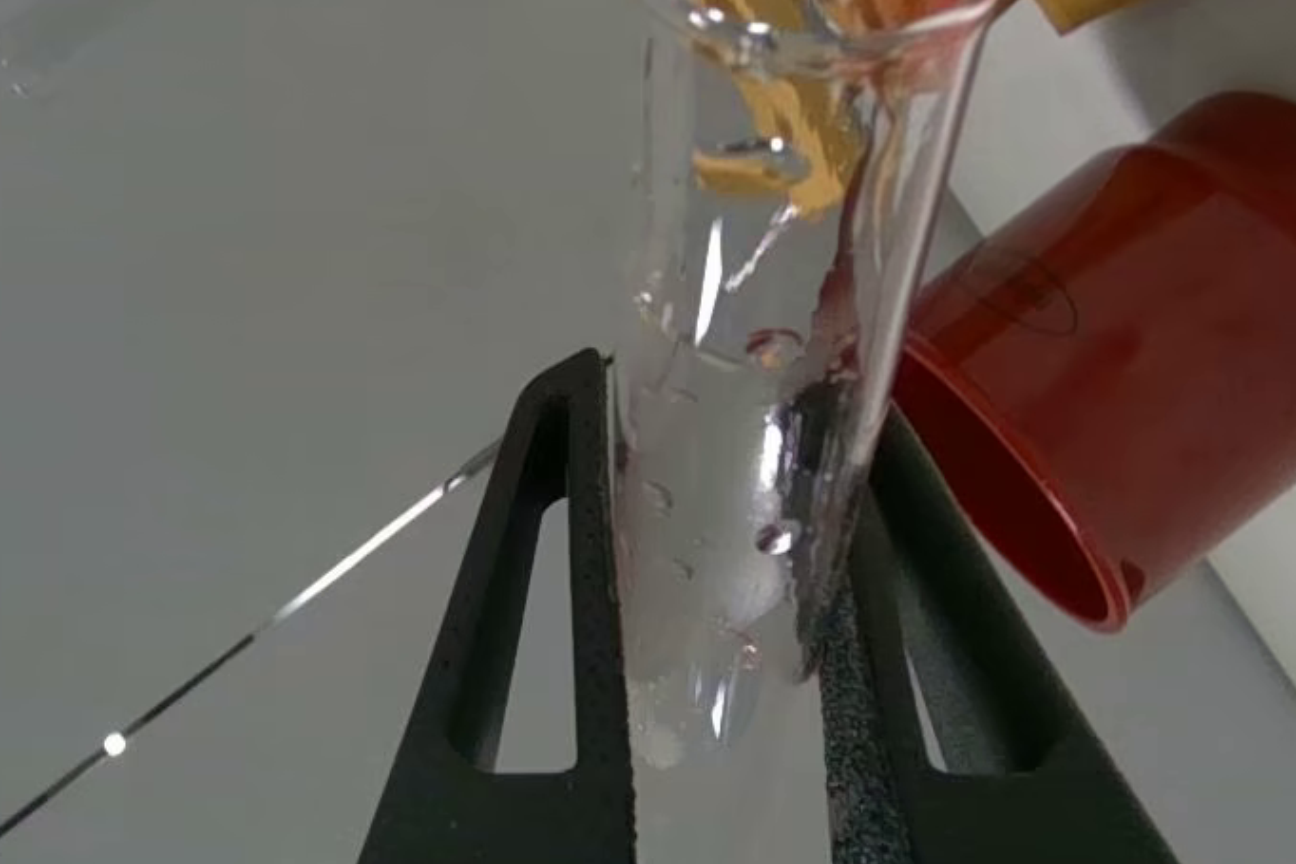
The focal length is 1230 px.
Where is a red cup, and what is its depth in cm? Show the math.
Pixel: (1163, 340)
Endpoints: (1053, 189), (1293, 481)
Apparent size = sqrt((1293 - 1053)**2 + (481 - 189)**2) = 378 px
Real size ~ 7.4 cm
Depth = focal length * real size / apparent size = 1230 * 7.4 / 378 = 24.1 cm
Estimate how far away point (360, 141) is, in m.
0.422
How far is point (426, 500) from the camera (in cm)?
44.0
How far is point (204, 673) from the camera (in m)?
0.446
